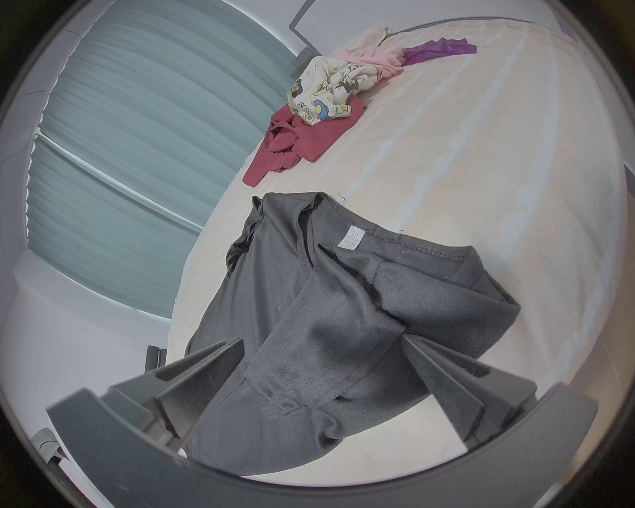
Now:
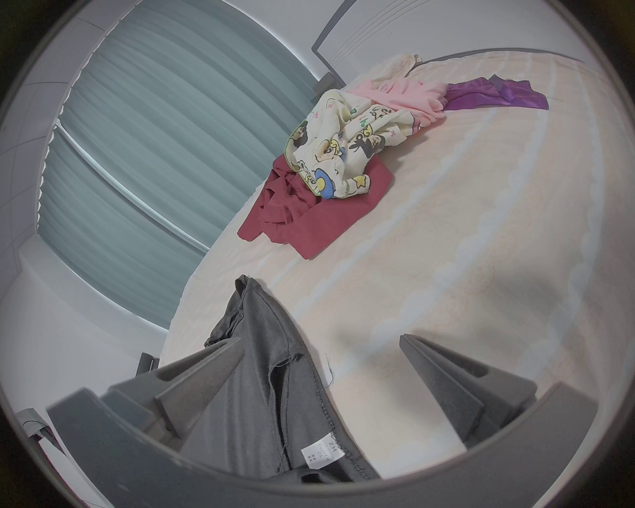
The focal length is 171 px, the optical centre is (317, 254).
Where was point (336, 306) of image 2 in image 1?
[338, 170]
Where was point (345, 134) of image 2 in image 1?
[331, 82]
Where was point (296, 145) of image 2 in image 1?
[294, 95]
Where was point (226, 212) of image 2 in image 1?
[218, 190]
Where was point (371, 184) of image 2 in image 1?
[351, 110]
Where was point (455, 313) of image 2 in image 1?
[407, 140]
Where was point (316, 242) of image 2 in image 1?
[318, 147]
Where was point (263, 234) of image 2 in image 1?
[268, 173]
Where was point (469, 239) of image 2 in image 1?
[411, 116]
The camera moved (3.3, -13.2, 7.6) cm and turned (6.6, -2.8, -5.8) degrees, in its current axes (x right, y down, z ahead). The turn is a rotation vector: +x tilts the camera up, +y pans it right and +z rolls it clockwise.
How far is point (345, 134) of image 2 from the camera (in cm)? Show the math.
Same point in image 1: (331, 82)
Lens distortion: too large to triangulate
Depth by eye: about 19.2 cm
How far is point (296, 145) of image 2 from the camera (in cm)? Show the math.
Same point in image 1: (294, 95)
Lens distortion: too large to triangulate
Depth by eye: about 25.0 cm
